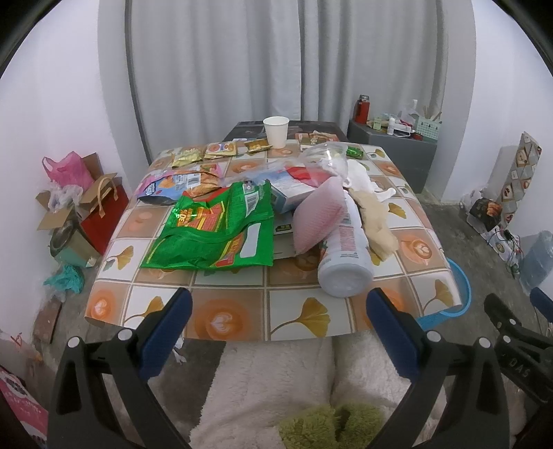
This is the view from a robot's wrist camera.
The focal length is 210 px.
Query: Edge to edge, how wide is the paper cup? Tell me briefly.
Result: Best guess: 2.4 inches.
Query: What's the depth to the blue basket? Tell me briefly.
Result: About 20.7 inches from the camera.
